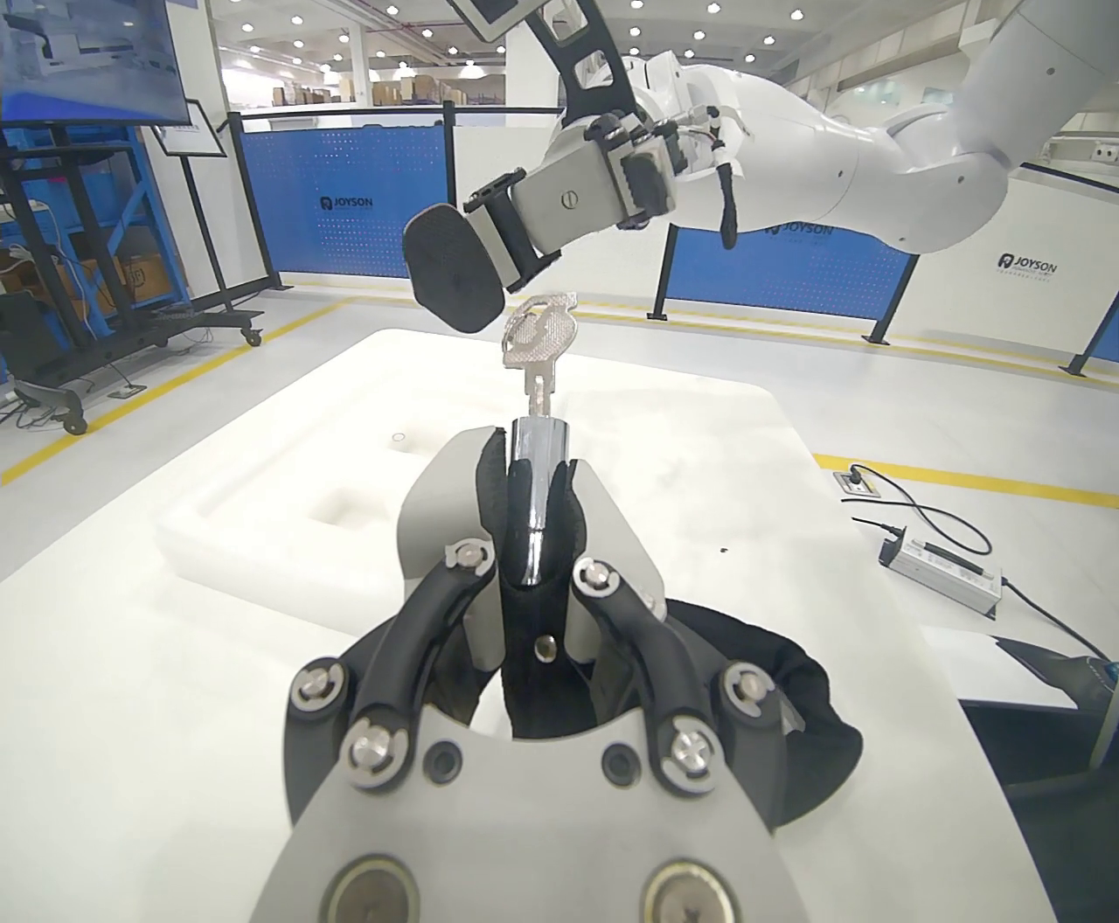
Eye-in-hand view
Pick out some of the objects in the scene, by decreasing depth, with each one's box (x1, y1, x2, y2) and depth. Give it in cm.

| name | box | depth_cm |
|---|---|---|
| cardboard box | [372, 82, 401, 106] | 331.5 |
| cardboard box | [413, 74, 441, 101] | 329.9 |
| blue barrier panel | [243, 126, 447, 277] | 285.7 |
| blue barrier panel | [667, 222, 908, 320] | 258.4 |
| cardboard box | [123, 254, 173, 303] | 232.1 |
| blue metal shelf | [0, 126, 190, 338] | 199.8 |
| white power adapter | [879, 530, 1002, 620] | 101.8 |
| white foam tray | [156, 337, 798, 635] | 25.9 |

